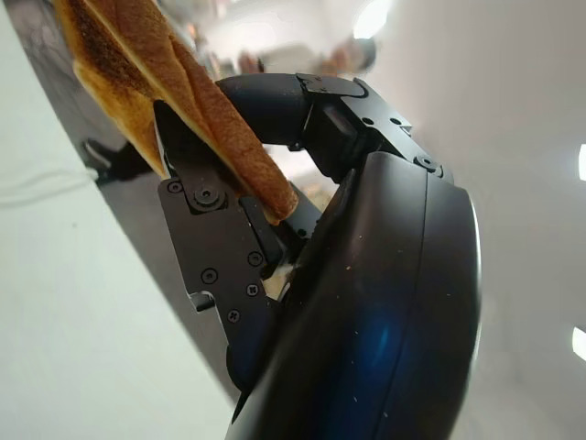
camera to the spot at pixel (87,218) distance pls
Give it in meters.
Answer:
0.426 m
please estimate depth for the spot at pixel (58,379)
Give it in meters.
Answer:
0.295 m
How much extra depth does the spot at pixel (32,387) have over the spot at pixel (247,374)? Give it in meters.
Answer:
0.202 m
